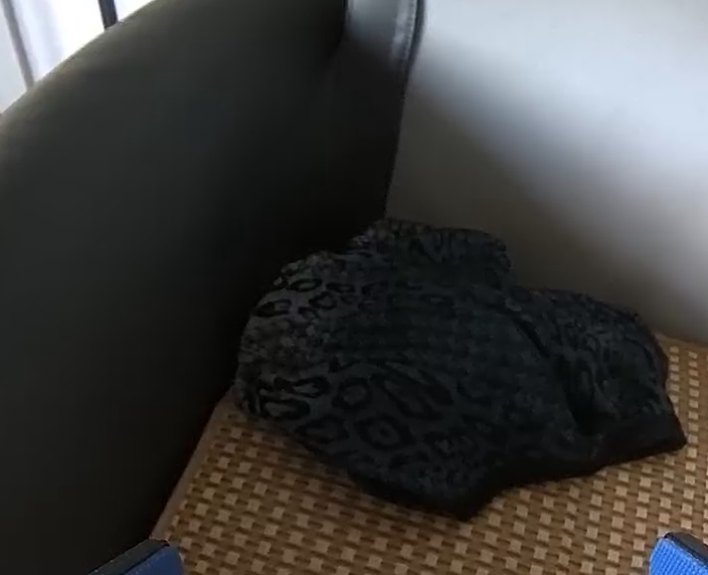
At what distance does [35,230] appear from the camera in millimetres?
419

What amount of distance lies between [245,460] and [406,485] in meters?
0.12

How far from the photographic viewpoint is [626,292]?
0.70 m

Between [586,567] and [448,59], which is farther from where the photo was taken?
[448,59]

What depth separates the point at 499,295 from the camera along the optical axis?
0.57 metres

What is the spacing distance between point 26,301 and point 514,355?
0.34 m

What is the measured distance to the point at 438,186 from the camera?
0.72m

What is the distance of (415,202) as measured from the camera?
0.74 meters

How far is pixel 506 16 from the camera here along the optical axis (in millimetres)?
612

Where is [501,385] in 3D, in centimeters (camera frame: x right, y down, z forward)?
(10.7, 7.0, 52.8)

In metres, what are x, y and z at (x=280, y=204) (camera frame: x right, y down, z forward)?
(-0.064, -0.073, 0.647)

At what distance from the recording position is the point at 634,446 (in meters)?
0.53

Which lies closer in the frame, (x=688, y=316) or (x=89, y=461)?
(x=89, y=461)

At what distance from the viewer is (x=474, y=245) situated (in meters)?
0.64

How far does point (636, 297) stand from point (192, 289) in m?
0.42

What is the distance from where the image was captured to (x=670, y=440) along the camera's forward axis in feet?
1.78

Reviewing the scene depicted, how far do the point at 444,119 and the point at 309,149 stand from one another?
12.9 cm

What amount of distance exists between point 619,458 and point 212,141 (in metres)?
0.39

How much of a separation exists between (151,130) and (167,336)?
0.15 m

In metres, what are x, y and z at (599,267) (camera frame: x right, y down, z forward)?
(0.238, -0.023, 0.697)

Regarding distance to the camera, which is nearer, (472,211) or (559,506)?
(559,506)
